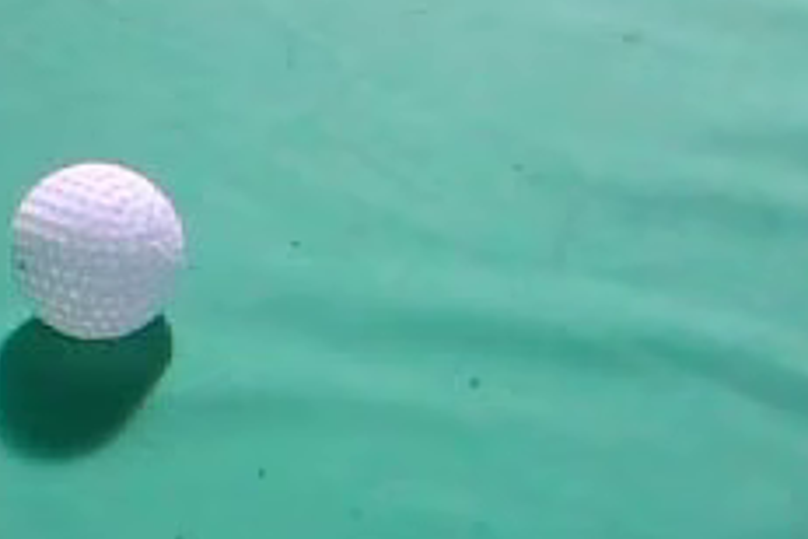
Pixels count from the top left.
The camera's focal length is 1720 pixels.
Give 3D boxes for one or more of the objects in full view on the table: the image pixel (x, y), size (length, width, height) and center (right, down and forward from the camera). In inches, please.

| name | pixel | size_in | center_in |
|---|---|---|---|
| white golf ball | [99, 250] | [1.4, 1.0, 1.5] | [-2.7, 0.1, 15.2] |

